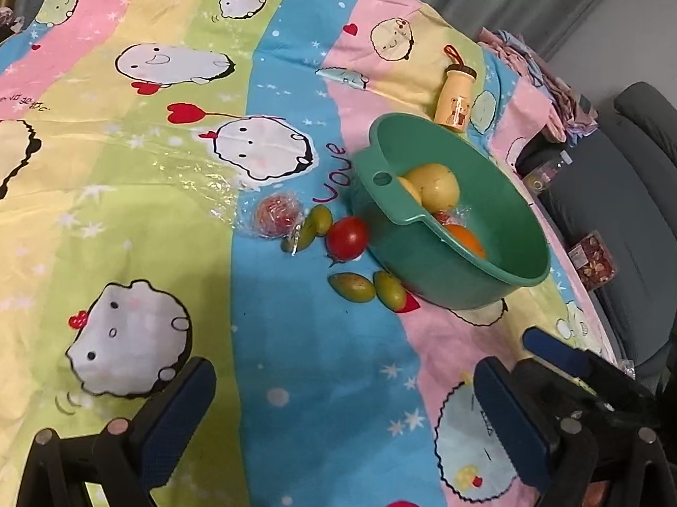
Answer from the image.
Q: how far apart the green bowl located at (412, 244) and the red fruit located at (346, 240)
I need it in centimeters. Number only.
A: 4.6
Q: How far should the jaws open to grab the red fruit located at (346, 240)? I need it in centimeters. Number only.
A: 3.1
